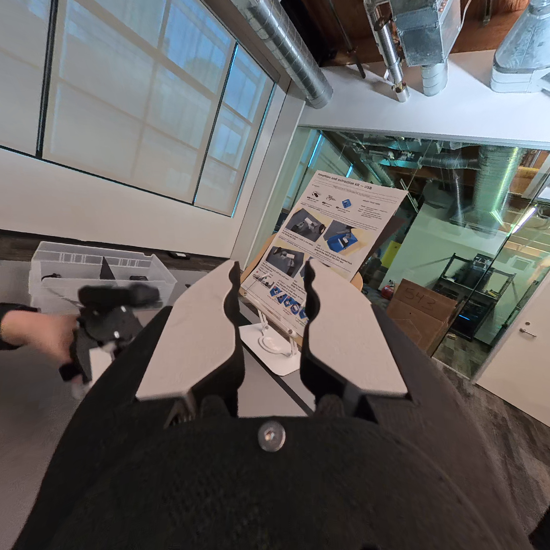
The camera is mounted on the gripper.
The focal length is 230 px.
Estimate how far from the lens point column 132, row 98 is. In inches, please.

I'd say 93.7 inches.

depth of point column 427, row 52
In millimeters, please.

Approximately 1917 millimeters.

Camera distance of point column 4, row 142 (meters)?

Point column 4, row 142 sits about 1.933 meters away.

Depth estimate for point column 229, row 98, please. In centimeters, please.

I'd say 303.9 centimeters.

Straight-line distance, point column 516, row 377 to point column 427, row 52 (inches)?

It's about 146.0 inches.

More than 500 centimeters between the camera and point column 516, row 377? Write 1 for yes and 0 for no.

0

